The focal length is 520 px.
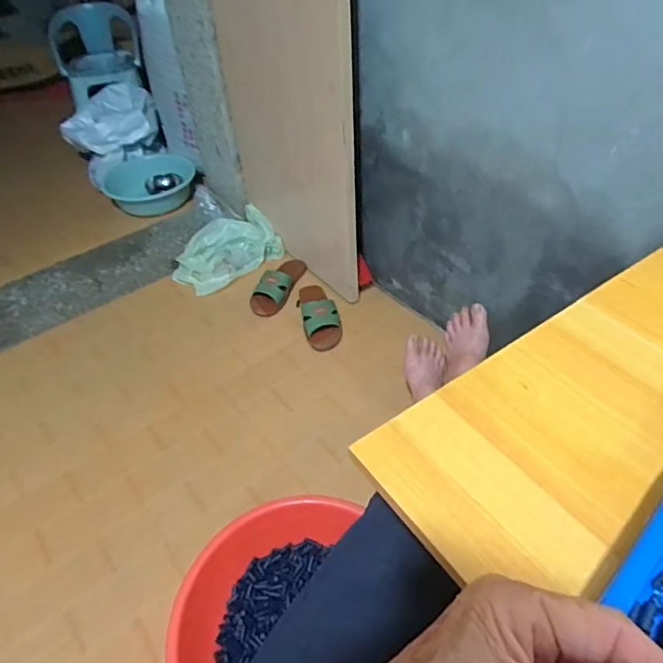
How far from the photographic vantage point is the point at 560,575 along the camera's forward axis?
0.337 m

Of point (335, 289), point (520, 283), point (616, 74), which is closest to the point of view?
point (616, 74)

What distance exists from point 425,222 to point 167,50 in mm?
880

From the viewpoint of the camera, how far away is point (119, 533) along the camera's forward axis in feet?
2.982

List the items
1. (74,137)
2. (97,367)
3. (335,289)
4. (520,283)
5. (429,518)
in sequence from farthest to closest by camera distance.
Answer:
(74,137), (335,289), (97,367), (520,283), (429,518)

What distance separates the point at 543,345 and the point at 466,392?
0.337ft

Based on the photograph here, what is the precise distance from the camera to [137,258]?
56.76 inches

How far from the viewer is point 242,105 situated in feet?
4.187

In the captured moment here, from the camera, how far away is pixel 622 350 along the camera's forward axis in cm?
49.2

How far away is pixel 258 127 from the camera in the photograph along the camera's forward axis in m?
1.248

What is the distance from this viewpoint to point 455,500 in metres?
0.386

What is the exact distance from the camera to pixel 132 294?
1347mm

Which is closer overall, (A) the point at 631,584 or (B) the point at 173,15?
(A) the point at 631,584

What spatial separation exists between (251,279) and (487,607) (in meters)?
1.213

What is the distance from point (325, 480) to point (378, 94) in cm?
77.3

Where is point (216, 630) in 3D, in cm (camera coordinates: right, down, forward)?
(-16.8, 43.6, 75.0)

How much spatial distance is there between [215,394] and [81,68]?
5.830ft

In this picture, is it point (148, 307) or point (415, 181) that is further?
point (148, 307)

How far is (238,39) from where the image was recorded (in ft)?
3.880

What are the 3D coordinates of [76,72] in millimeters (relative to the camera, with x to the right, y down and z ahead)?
(-1059, -1075, 2138)

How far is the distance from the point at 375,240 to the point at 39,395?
0.853 meters

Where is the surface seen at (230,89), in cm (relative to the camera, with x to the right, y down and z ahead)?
(-25.0, -60.1, 128.0)

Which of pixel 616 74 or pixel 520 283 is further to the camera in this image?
pixel 520 283
